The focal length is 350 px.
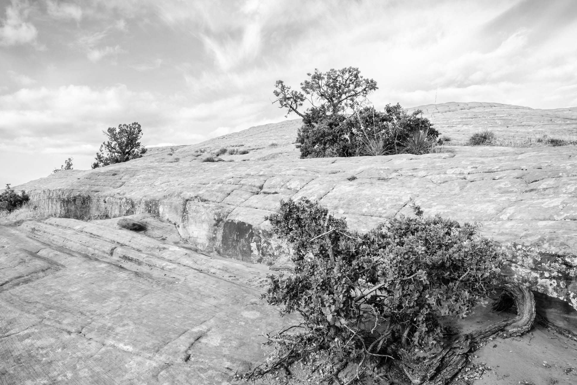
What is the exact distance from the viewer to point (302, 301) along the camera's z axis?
4790 mm

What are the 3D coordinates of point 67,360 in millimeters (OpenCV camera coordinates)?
(-3443, 2616, 5283)

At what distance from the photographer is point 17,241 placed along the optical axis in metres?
11.6

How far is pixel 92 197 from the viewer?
15.5 meters

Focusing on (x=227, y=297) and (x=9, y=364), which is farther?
(x=227, y=297)

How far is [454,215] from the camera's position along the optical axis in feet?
25.2

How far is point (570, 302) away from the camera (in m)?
5.32

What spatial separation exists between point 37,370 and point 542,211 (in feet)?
30.0

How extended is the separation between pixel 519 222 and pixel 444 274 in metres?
3.03

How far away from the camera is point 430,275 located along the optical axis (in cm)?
476

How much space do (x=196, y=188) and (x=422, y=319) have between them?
32.8 ft

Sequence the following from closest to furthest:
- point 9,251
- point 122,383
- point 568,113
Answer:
point 122,383 → point 9,251 → point 568,113

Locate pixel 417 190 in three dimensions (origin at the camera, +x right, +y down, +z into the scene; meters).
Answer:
(3.38, -0.05, 9.20)

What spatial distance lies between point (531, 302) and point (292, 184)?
24.2ft

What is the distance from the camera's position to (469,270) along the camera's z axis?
4734 mm

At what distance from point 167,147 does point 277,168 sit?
123ft

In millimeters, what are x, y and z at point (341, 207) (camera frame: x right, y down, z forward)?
(1404, 411, 9317)

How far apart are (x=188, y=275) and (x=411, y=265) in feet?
18.1

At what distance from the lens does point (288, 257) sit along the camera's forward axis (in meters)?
8.99

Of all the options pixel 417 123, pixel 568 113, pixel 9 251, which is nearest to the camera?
pixel 9 251

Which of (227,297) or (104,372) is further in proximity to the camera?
(227,297)

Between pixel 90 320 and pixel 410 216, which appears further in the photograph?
pixel 410 216

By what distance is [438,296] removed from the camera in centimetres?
472
